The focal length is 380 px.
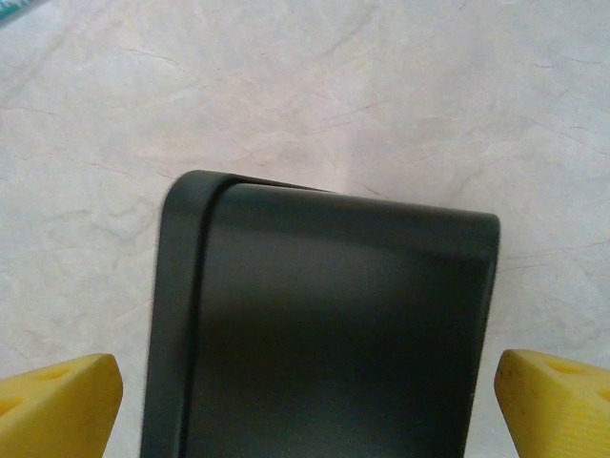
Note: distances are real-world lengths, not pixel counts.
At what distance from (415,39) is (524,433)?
9.31 inches

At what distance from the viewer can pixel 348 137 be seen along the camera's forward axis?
0.265 m

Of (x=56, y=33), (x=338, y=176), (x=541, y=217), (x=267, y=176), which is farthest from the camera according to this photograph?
(x=56, y=33)

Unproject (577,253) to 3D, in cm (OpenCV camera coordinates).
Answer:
(15.9, 1.3, 21.3)

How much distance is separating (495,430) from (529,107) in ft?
0.654

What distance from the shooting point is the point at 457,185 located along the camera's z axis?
0.778 feet

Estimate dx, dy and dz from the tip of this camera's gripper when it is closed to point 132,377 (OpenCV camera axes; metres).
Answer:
(-0.164, 0.107, 0.266)

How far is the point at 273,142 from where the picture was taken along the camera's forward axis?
0.949 ft

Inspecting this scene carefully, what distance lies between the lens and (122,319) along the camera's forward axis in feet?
1.187

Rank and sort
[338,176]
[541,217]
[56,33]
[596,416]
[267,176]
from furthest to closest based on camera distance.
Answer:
[56,33]
[267,176]
[338,176]
[541,217]
[596,416]

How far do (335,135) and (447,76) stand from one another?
8.2cm

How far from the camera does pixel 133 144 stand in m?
0.349

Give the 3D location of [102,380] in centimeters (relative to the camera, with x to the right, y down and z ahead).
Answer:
(-4.7, 3.5, 8.7)

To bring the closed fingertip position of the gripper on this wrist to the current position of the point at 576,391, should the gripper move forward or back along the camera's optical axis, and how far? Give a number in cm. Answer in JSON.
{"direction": "back", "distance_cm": 2.5}

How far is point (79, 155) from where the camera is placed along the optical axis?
0.380 m

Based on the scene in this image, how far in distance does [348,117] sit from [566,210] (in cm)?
14.7

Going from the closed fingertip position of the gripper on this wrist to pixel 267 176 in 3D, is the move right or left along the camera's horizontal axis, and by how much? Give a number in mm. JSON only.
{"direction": "left", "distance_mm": 27}

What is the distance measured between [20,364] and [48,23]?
382 mm

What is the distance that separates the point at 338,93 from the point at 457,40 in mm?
82

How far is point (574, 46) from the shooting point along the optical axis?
0.690ft

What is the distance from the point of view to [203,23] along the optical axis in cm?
31.2

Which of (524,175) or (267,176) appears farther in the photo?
(267,176)

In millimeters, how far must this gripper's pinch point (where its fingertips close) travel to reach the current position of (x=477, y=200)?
185

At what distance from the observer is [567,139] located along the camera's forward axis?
0.699 feet

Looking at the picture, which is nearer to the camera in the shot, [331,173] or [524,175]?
[524,175]

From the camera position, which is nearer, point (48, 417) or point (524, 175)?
point (48, 417)

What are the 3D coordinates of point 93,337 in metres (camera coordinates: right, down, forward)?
(-0.211, 0.109, 0.379)
